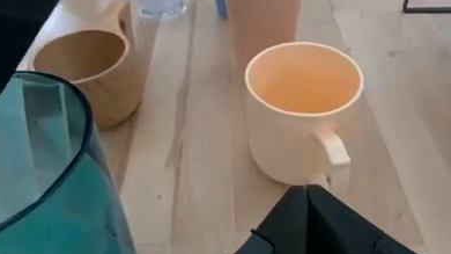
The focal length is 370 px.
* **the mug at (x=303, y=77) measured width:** 7.1 cm
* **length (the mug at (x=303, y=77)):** 11.3 cm
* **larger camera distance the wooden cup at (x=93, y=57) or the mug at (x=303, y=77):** the wooden cup
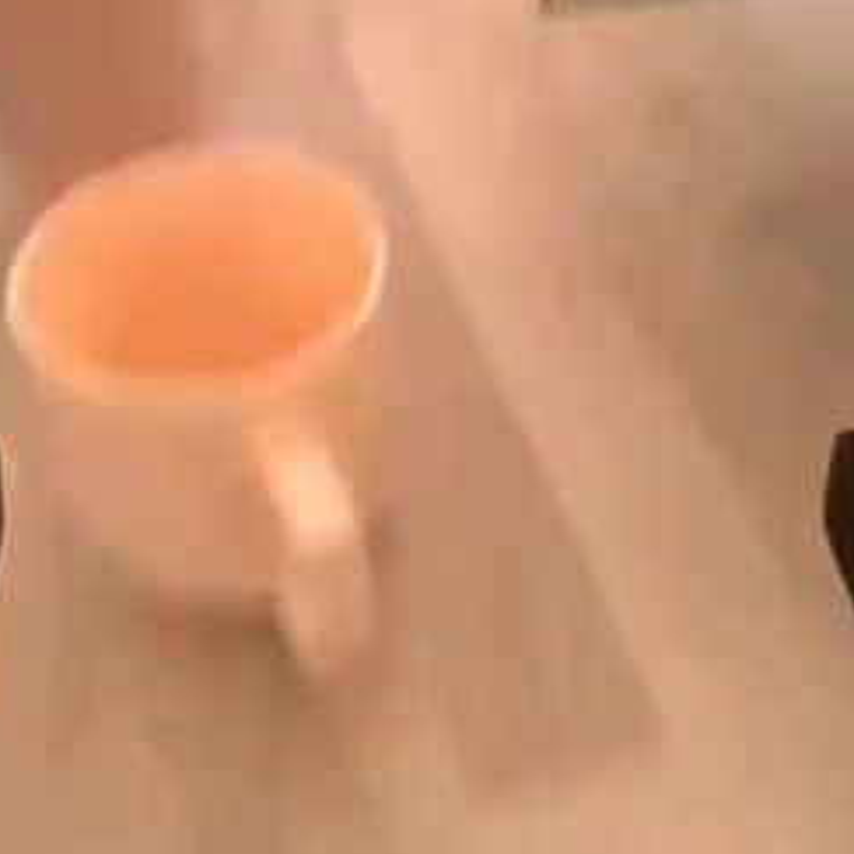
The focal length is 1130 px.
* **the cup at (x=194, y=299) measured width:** 7.1 cm
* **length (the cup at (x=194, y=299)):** 11.1 cm
